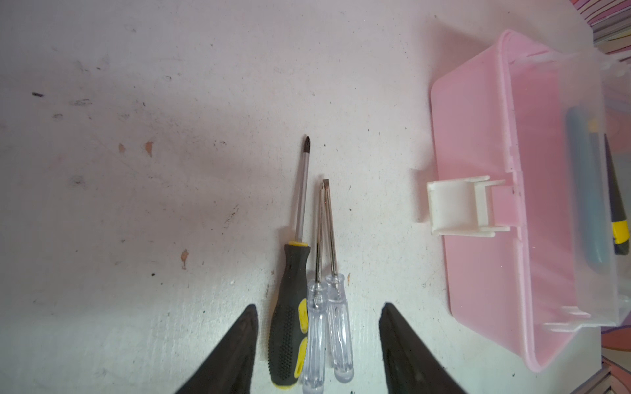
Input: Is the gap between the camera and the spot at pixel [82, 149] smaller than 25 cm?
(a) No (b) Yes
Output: (b) Yes
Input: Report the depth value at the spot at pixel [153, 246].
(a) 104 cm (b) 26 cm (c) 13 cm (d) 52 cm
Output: (c) 13 cm
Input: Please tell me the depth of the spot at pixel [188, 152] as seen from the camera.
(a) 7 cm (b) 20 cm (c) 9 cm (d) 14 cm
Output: (d) 14 cm
